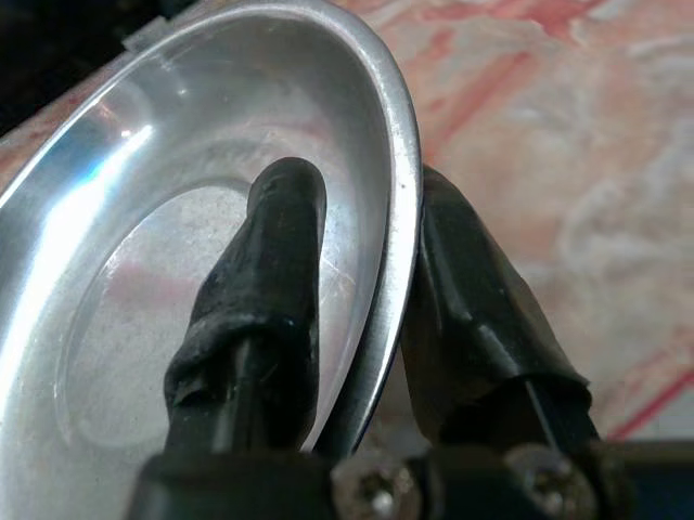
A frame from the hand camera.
Q: distance from camera to the spot at 334,119 in meters? Answer in JSON.
A: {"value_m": 0.13}
Q: Please give distance of the spot at 586,75 from the spot at 658,36. Report lengths in meters. Answer in JSON.
A: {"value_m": 0.03}
Q: Tell me the distance from the camera to the spot at 291,260. Report lengths in meters. Answer in JSON.
A: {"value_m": 0.06}
Q: Which lies at the greater depth: the spot at 291,17 or the spot at 129,347? Answer in JSON.
A: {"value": "spot at 129,347"}
Q: I'd like the distance from the camera to the spot at 71,202. Report lengths in meters. Answer in JSON.
A: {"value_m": 0.19}
Q: Say how far the spot at 291,17 is from the spot at 71,202. Report lengths in meters. Answer in JSON.
A: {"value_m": 0.13}
Q: Depth estimate for the spot at 658,36, please. Report lengths in meters. Answer in JSON.
A: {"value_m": 0.18}
